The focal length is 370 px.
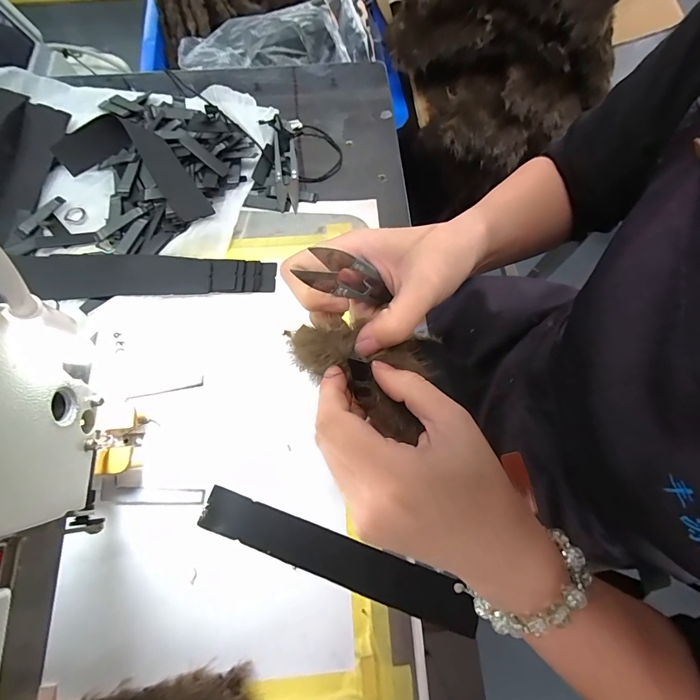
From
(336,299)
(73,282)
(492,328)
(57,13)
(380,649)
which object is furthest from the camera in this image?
(57,13)

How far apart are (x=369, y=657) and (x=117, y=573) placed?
18.1 centimetres

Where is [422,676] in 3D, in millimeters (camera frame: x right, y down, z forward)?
(46, 210, 239)

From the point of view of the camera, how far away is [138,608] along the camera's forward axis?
0.254m

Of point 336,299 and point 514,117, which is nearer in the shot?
point 336,299

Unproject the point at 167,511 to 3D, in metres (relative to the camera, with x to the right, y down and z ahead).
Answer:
(-0.133, 0.117, 0.271)

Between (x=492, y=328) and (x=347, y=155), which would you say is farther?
(x=492, y=328)

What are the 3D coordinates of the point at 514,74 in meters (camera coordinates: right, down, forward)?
(0.197, -0.330, 0.447)

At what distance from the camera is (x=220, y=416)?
295mm

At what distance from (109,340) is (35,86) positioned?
12.36 inches

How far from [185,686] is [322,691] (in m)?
0.086

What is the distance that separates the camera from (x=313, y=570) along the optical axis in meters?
0.260

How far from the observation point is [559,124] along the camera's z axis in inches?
19.18

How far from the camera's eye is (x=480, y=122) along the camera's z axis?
0.473m

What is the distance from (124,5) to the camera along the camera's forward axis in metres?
1.708

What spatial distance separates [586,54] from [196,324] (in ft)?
1.799

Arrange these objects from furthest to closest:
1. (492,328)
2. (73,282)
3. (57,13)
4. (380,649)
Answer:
(57,13) > (492,328) > (73,282) > (380,649)

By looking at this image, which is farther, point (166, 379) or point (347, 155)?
point (347, 155)

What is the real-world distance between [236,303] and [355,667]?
0.914 ft

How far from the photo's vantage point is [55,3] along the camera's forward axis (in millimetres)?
1771

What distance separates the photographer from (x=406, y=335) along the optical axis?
0.652ft

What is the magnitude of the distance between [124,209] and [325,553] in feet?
1.130

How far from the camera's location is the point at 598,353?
0.919ft
